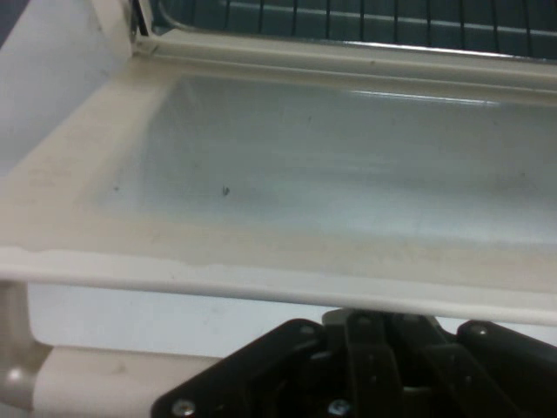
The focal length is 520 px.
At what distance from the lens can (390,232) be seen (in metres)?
0.351

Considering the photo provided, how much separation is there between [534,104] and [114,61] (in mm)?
312

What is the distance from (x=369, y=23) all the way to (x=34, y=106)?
252 millimetres

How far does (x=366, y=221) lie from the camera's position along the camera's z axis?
0.354 m

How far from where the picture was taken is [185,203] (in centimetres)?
35.6

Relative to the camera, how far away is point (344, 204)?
14.12 inches

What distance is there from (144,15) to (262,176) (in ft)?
0.420

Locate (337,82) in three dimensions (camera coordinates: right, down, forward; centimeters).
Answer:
(4.3, -9.3, 38.8)

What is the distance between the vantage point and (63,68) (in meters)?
0.395

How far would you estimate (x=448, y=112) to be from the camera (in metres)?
0.387

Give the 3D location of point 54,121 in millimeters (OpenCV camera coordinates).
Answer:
(-160, -62, 379)

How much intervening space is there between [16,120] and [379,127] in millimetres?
260

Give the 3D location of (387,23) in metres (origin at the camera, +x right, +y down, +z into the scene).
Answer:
(0.081, -0.137, 0.394)

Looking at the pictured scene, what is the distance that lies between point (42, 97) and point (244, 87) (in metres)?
0.146

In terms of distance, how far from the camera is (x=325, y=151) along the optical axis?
373 mm

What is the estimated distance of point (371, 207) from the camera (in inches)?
14.09

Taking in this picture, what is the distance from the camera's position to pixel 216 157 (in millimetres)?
370

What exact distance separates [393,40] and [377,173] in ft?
0.337
